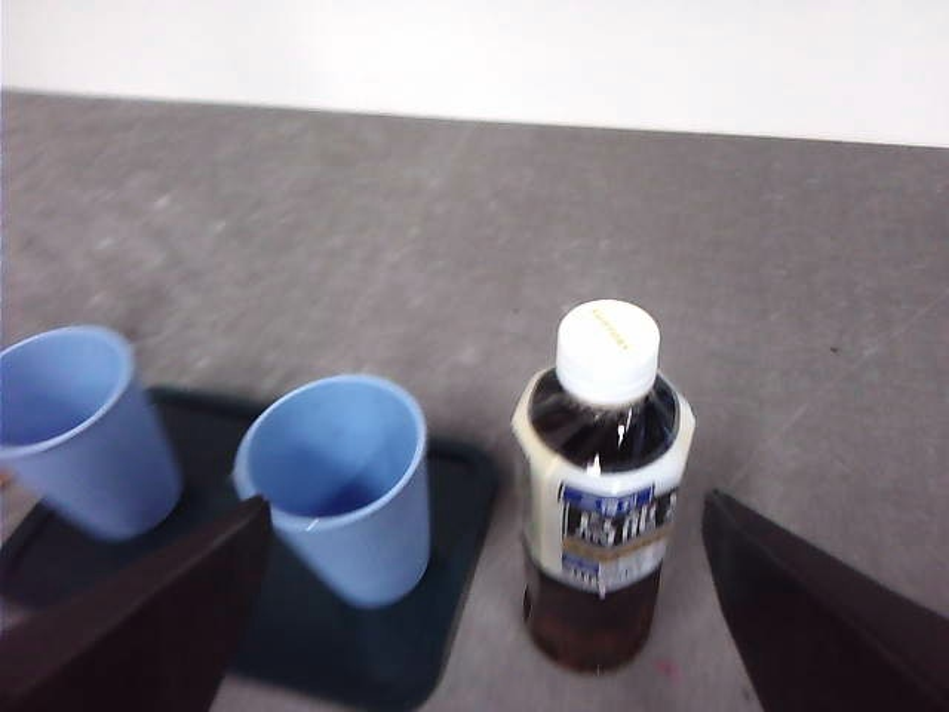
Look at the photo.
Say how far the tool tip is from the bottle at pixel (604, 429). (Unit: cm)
It's 9.2cm.
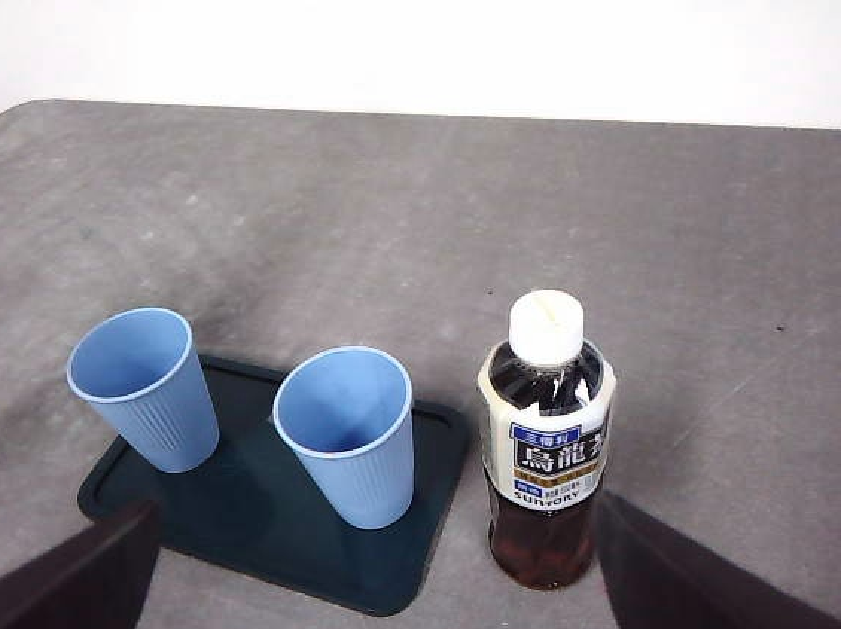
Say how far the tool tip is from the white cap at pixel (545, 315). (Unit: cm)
It's 17.6cm.
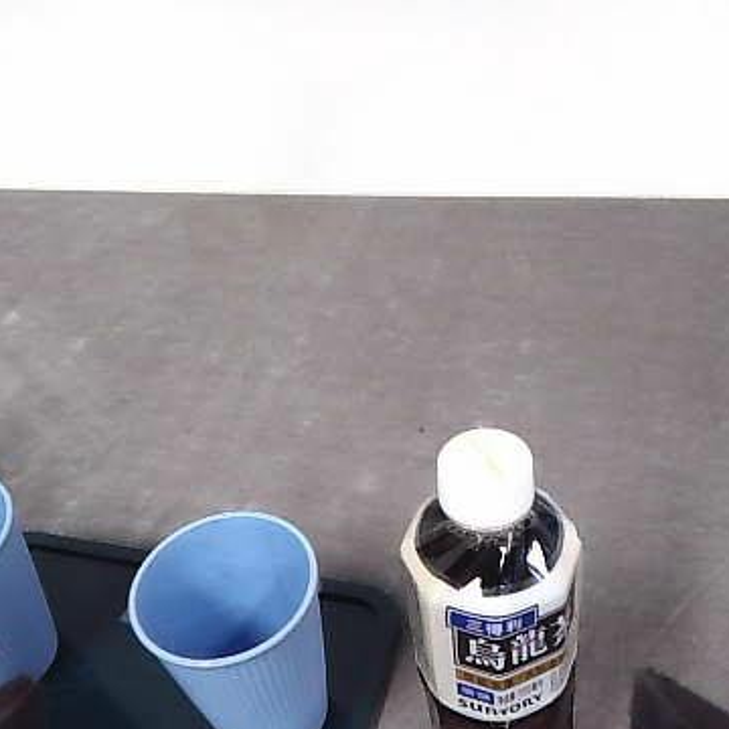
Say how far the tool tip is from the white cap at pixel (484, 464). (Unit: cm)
It's 17.3cm.
